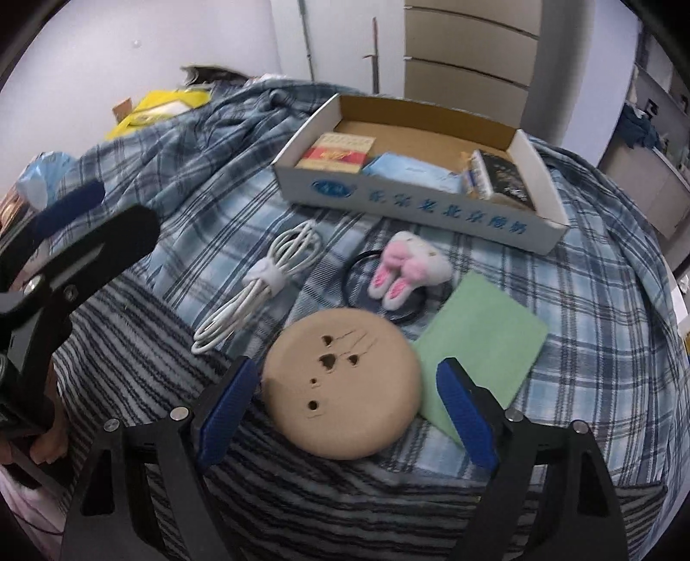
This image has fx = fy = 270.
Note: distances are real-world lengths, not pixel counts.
Between the spot at pixel [559, 355] and the spot at pixel [367, 90], the distance is 175 centimeters.
Looking through the camera, the spot at pixel [347, 68] is about 122 centimeters away.
The depth of the spot at pixel [559, 355] is 14 centimeters.
Measured from the camera, the spot at pixel [455, 433] is 12 centimeters away.
